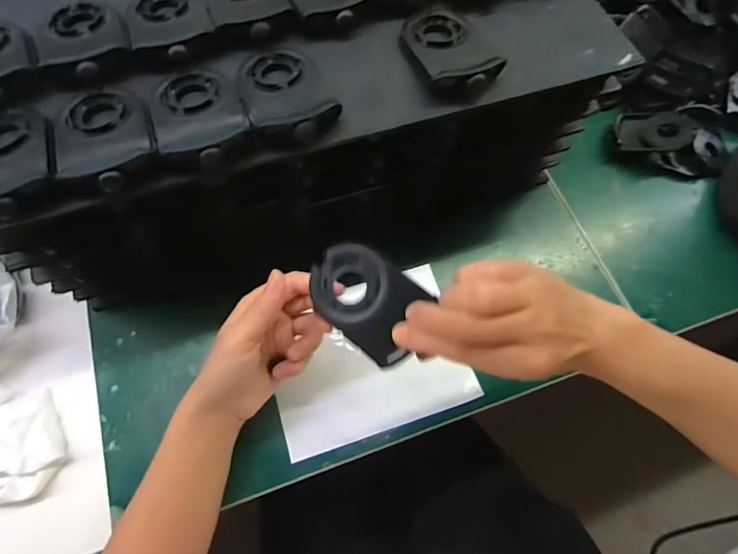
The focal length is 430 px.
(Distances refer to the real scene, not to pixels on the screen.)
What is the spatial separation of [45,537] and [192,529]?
0.492 ft

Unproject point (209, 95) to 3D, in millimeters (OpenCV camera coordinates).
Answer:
(-108, -123, 289)

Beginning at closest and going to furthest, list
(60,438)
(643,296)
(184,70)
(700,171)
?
(184,70) → (60,438) → (643,296) → (700,171)

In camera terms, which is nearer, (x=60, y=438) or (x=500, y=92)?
(x=500, y=92)

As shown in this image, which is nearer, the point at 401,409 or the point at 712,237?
the point at 401,409

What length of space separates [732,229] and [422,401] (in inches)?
14.77

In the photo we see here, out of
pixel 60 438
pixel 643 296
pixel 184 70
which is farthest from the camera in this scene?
pixel 643 296

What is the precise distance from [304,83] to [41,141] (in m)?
0.171

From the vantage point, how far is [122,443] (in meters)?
0.364

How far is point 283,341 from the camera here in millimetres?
347

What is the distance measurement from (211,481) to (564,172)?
0.456m

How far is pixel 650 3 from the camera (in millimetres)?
492

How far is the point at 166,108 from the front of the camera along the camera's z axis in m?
0.284

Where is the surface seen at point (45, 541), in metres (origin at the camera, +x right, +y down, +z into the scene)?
(-0.272, 0.223, 0.358)

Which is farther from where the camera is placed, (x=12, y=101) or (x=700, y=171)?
(x=700, y=171)

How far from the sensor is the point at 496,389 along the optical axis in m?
0.380

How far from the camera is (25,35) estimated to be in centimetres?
30.3

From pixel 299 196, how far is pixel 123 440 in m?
0.257

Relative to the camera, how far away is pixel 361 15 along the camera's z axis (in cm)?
31.5

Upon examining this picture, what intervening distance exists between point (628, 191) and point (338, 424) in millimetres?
401

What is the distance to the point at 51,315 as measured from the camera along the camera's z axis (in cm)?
40.6

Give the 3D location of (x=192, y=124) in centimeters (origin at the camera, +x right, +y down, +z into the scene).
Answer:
(-11.4, -9.8, 27.4)

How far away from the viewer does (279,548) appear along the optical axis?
528 mm
